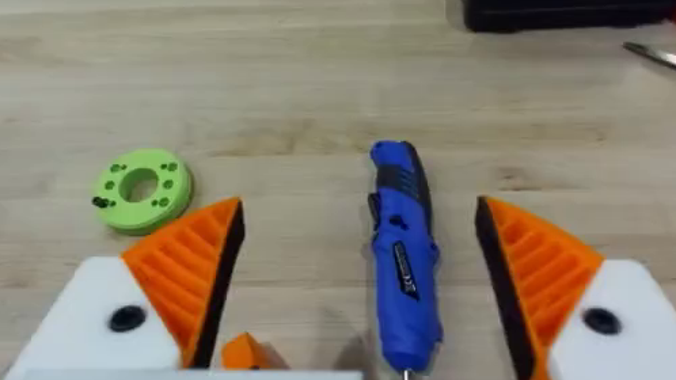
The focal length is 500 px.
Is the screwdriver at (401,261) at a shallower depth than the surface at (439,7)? Yep
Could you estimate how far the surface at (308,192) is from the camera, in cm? 48.1
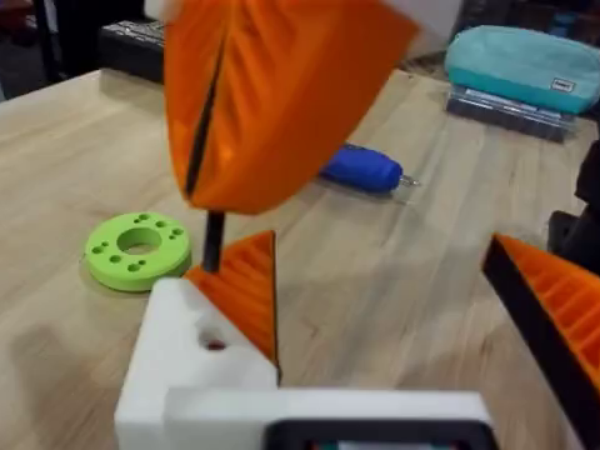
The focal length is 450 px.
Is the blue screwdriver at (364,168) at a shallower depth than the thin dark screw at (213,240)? Nope
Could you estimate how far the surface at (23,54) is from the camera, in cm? 313.6
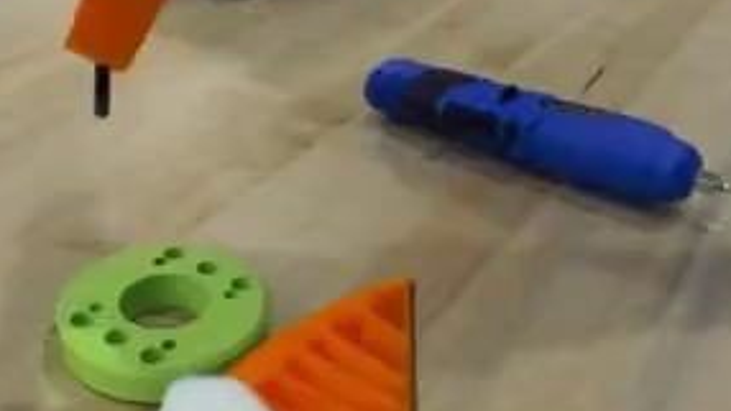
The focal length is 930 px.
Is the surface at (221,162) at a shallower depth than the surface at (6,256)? Nope
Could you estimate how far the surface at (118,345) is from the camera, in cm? 37.9
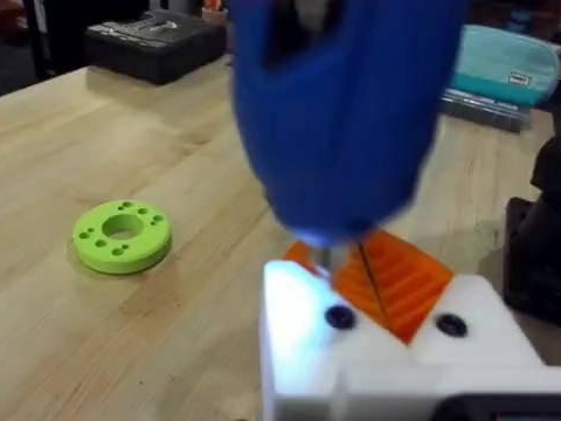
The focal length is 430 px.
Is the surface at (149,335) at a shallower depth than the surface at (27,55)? Yep
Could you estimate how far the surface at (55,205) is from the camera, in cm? 42.7
